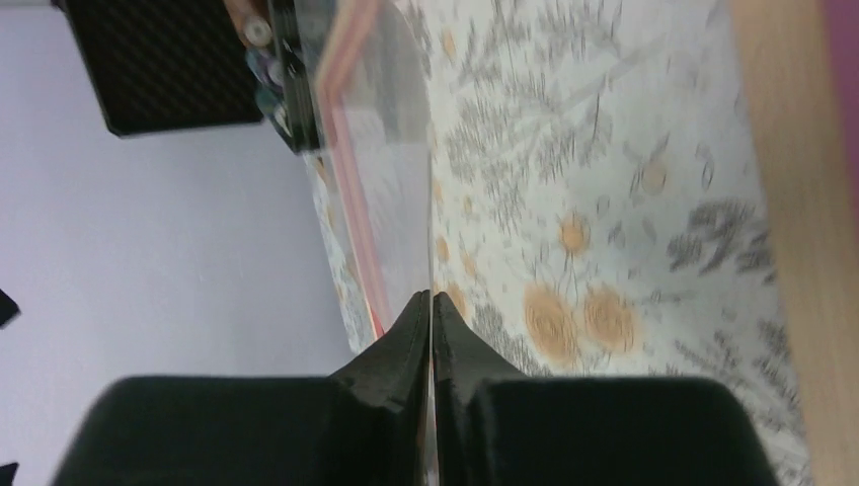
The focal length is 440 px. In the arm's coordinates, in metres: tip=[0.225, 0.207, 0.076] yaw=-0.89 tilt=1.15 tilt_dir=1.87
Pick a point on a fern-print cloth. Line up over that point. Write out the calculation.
Fern-print cloth: pixel (604, 270)
Going straight down, the gripper lands at: (597, 252)
Gap right in the picture ≈ 0.005 m
Gap up in the picture ≈ -0.007 m
Picture right, in the arm's axes = (cos(yaw), sin(yaw)) = (cos(-0.89), sin(-0.89)) = (0.629, -0.777)
Picture up, in the arm's axes = (-sin(yaw), cos(yaw)) = (0.777, 0.629)
Move = gap right · picture right + gap up · picture up = 0.005 · (0.629, -0.777) + (-0.007) · (0.777, 0.629) = (-0.002, -0.008) m
Goal = tip + move = (0.225, 0.207) + (-0.002, -0.008) = (0.223, 0.199) m
Length of the move = √((-0.002)² + (-0.008)²) = 0.008 m
Already lined up (within 0.02 m)? 0.008 < 0.02, so yes
